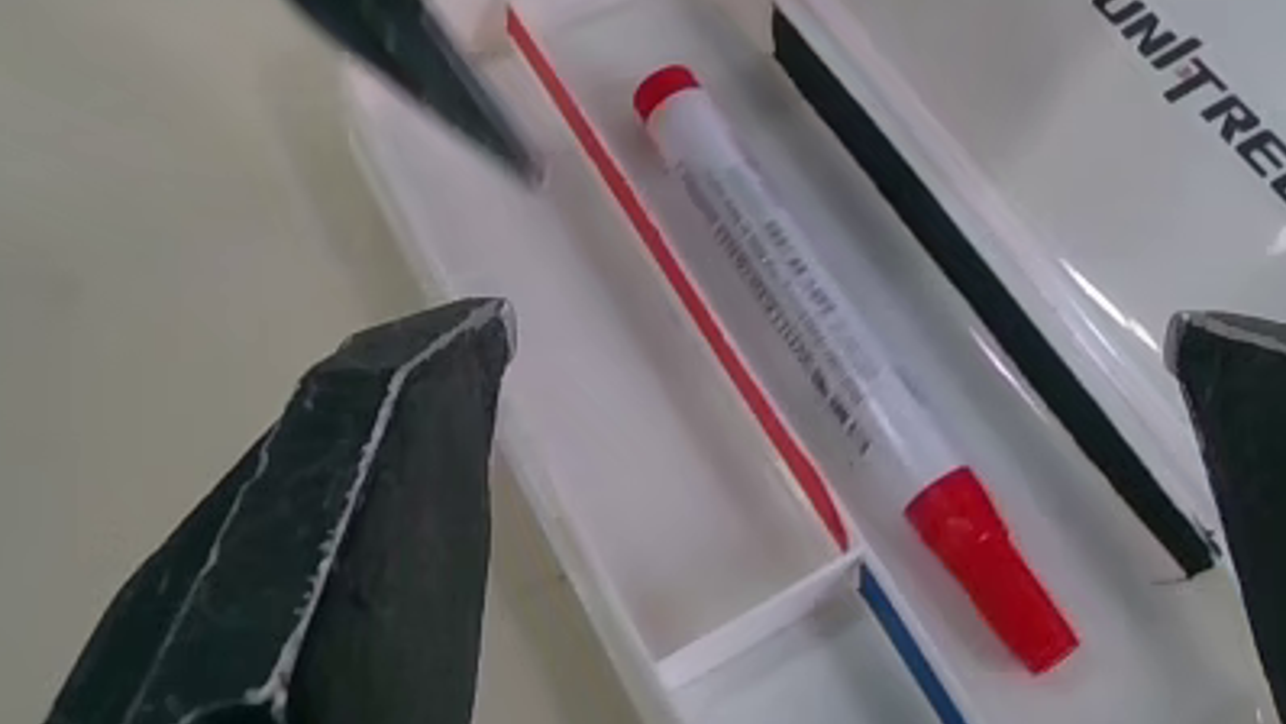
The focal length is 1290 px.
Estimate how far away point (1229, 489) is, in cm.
9.6
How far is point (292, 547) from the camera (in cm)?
6.6
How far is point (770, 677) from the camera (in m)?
0.203
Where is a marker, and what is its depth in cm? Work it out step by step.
Pixel: (896, 434)
Opposite edges: (644, 83), (1054, 664)
Size in the image = sqrt((1054 - 644)^2 + (664 - 83)^2) = 711 px
Actual size ≈ 13.3 cm
Depth = focal length * actual size / size in the image = 1290 * 13.3 / 711 = 24.1 cm
